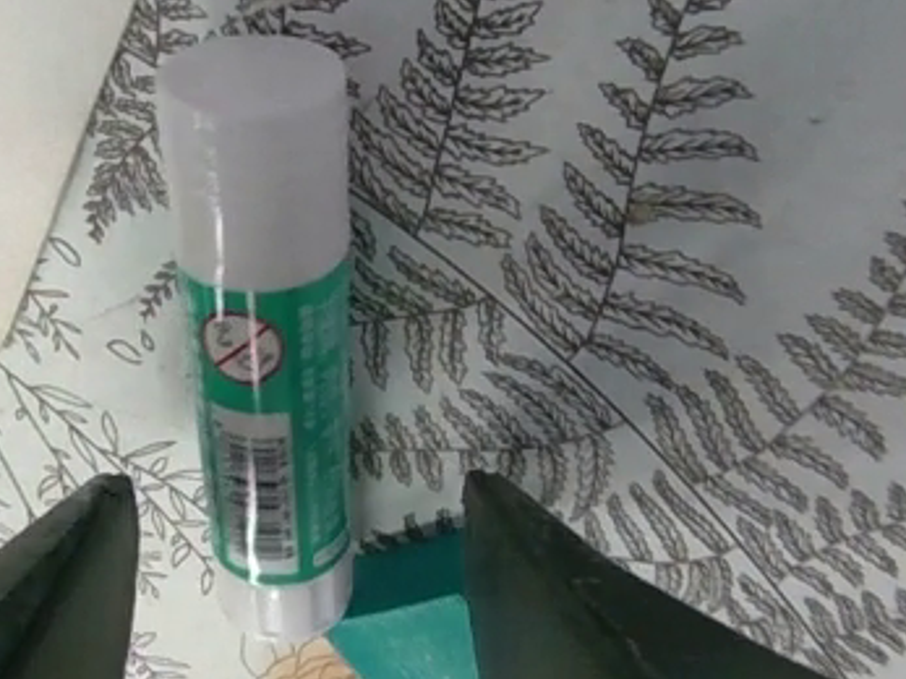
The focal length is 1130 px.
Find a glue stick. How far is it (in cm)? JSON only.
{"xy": [249, 87], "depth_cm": 11.2}
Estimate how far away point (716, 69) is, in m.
0.112
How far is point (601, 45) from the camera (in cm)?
11.4
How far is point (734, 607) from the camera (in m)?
0.156
